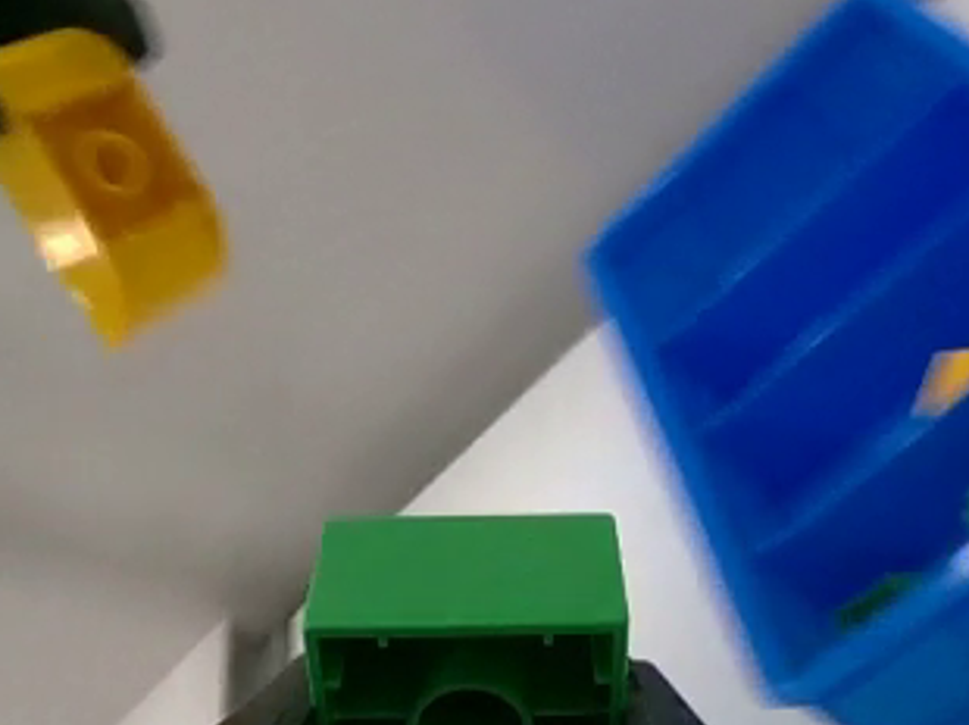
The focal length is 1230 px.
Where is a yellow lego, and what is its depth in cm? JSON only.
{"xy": [104, 189], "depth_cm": 24.6}
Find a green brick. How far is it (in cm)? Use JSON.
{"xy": [467, 642], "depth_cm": 12.8}
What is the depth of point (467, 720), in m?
0.132
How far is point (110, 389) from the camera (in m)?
0.817
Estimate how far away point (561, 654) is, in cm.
12.8
